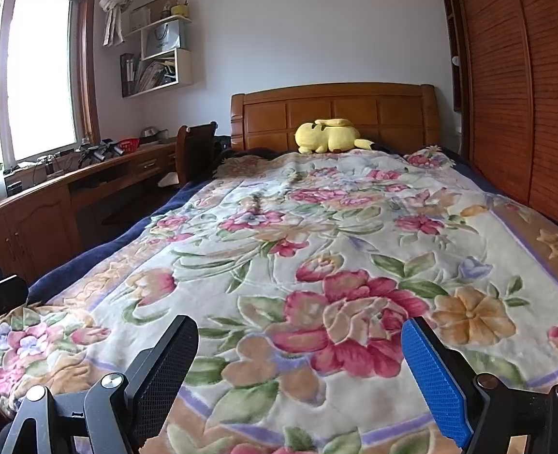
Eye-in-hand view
1. Estimate the distance between the camera and the spot at (484, 350).
about 314 millimeters
2. If I'm looking through this camera, how far away is the spot at (498, 214)?
about 600 millimeters
3. What's the camera's distance to the spot at (556, 289)?
about 343 millimeters
4. How far is the spot at (113, 189) to the spot at (484, 350)?
about 1746 millimeters
5. Is it the spot at (81, 187) or the spot at (543, 202) that's closer to the camera?
the spot at (543, 202)
6. What's the z-distance of the spot at (113, 189) from the camera?
about 1502 millimeters
